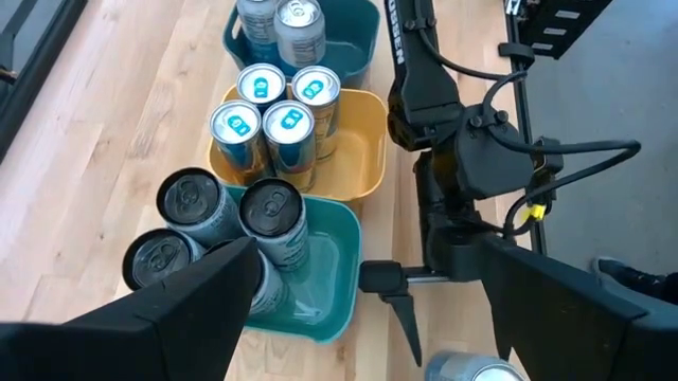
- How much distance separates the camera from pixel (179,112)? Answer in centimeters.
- 50 cm
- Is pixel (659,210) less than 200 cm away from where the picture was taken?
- yes
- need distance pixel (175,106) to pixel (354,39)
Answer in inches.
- 12 in
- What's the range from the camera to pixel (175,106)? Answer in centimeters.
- 51 cm
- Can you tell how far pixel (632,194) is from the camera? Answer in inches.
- 54 in
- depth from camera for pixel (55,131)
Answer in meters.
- 0.48 m
